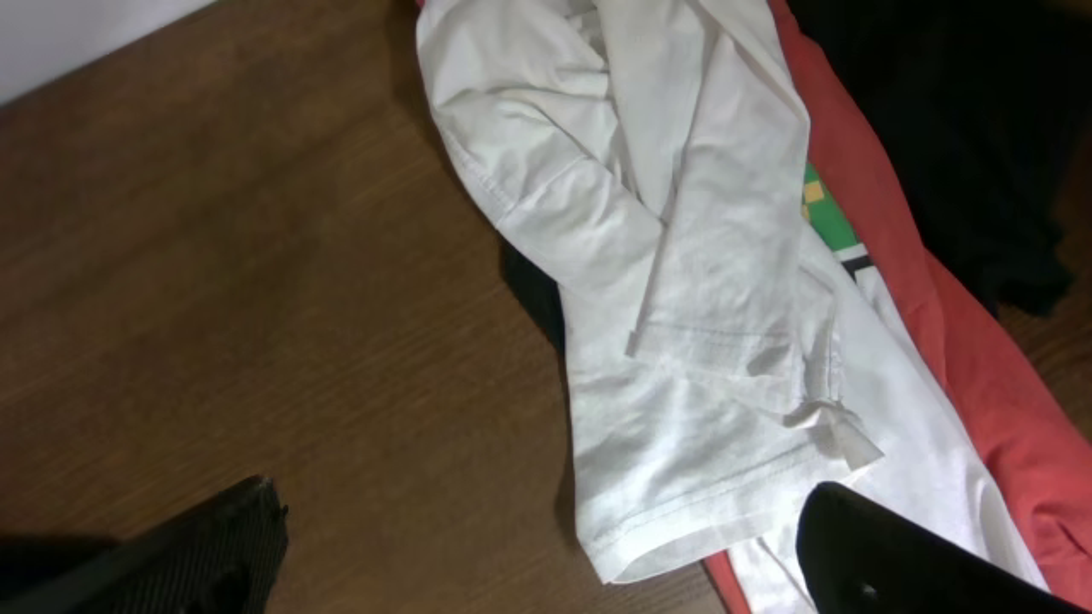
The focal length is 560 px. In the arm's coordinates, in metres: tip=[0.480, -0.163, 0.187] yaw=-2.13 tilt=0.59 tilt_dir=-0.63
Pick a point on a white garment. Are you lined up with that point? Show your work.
White garment: pixel (627, 156)
Going straight down, the gripper lands at: (525, 430)
Gap right in the picture ≈ 0.047 m
Gap up in the picture ≈ 0.136 m
Picture right, in the arm's axes = (cos(yaw), sin(yaw)) = (cos(-2.13), sin(-2.13)) = (-0.531, -0.848)
Picture up, in the arm's axes = (-sin(yaw), cos(yaw)) = (0.848, -0.531)
Move = gap right × picture right + gap up × picture up = 0.047 × (-0.531, -0.848) + 0.136 × (0.848, -0.531) = (0.090, -0.112) m
Goal = tip + move = (0.480, -0.163) + (0.090, -0.112) = (0.570, -0.275) m
Distance to move = √(0.090² + (-0.112)²) = 0.144 m
Lined up (within 0.02 m)? 0.144 ≥ 0.02, so no
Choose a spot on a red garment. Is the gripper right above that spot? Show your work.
Red garment: pixel (1033, 449)
Going straight down, the gripper lands at: (525, 430)
Gap right in the picture ≈ 0.244 m
Gap up in the picture ≈ -0.005 m
Picture right, in the arm's axes = (cos(yaw), sin(yaw)) = (cos(-2.13), sin(-2.13)) = (-0.531, -0.848)
Picture up, in the arm's axes = (-sin(yaw), cos(yaw)) = (0.848, -0.531)
Move = gap right × picture right + gap up × picture up = 0.244 × (-0.531, -0.848) + (-0.005) × (0.848, -0.531) = (-0.134, -0.204) m
Goal = tip + move = (0.480, -0.163) + (-0.134, -0.204) = (0.346, -0.367) m
Distance to move = √((-0.134)² + (-0.204)²) = 0.244 m
Lined up (within 0.02 m)? 0.244 ≥ 0.02, so no
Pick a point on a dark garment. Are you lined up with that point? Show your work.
Dark garment: pixel (961, 70)
Going straight down, the gripper lands at: (525, 430)
Gap right in the picture ≈ 0.237 m
Gap up in the picture ≈ 0.198 m
Picture right, in the arm's axes = (cos(yaw), sin(yaw)) = (cos(-2.13), sin(-2.13)) = (-0.531, -0.848)
Picture up, in the arm's axes = (-sin(yaw), cos(yaw)) = (0.848, -0.531)
Move = gap right × picture right + gap up × picture up = 0.237 × (-0.531, -0.848) + 0.198 × (0.848, -0.531) = (0.042, -0.306) m
Goal = tip + move = (0.480, -0.163) + (0.042, -0.306) = (0.522, -0.469) m
Distance to move = √(0.042² + (-0.306)²) = 0.309 m
Lined up (within 0.02 m)? 0.309 ≥ 0.02, so no
